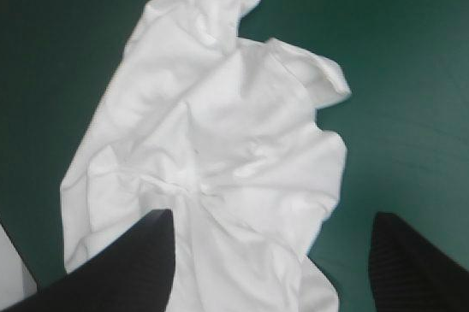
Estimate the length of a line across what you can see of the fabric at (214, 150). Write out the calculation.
True size ≈ 20.9 cm
Edges: (81, 144), (344, 156)
Size in pixels = √((344 − 81)² + (156 − 144)²) = 263 px
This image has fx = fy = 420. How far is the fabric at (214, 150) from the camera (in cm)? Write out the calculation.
Depth = focal length × true size ÷ size in pixels = 420 × 20.9 ÷ 263 = 33.4 cm
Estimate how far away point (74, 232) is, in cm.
33.8
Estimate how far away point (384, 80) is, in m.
0.305
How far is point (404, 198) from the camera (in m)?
0.295
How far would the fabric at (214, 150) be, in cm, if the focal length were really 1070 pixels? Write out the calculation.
Depth = focal length × true size ÷ size in pixels = 1070 × 20.9 ÷ 263 = 85.0 cm
